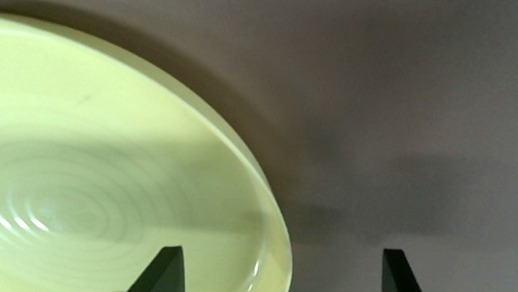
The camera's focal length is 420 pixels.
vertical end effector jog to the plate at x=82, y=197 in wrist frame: up by 2.6 centimetres
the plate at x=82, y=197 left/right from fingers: left by 8.0 centimetres
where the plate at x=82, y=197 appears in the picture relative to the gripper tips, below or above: above
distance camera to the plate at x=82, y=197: 16.4 centimetres
